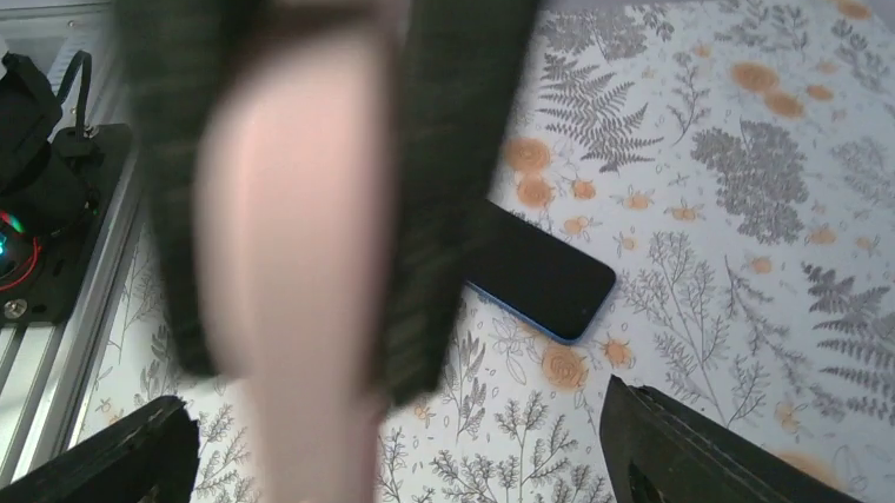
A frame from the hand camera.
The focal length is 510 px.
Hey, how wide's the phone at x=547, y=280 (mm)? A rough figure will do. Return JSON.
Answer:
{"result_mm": 91}
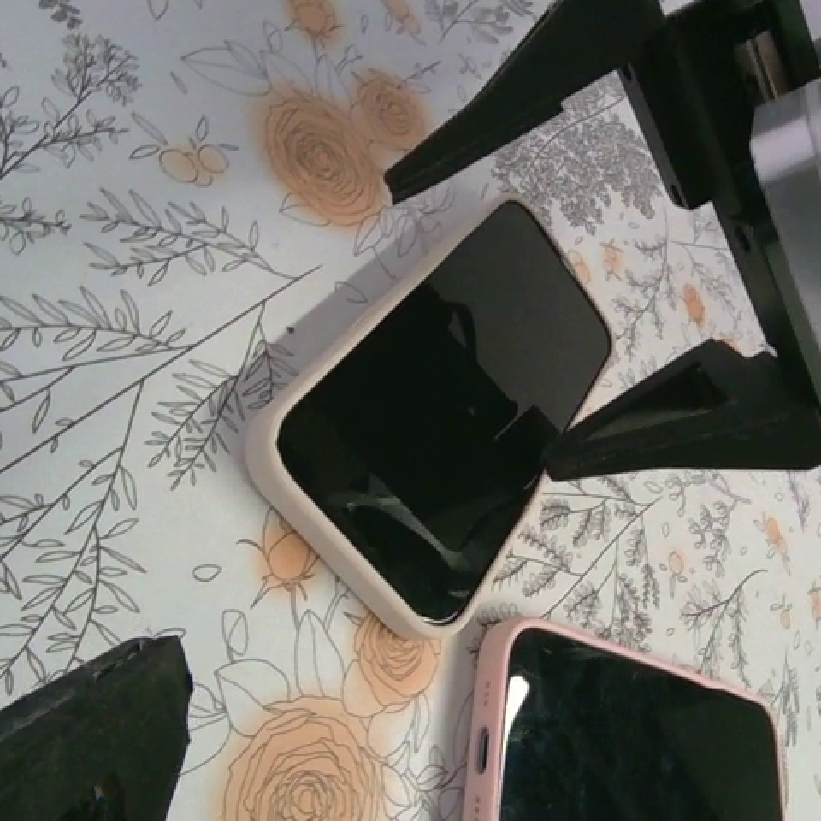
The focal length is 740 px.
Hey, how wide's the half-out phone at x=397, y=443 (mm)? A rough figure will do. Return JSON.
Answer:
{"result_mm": 75}
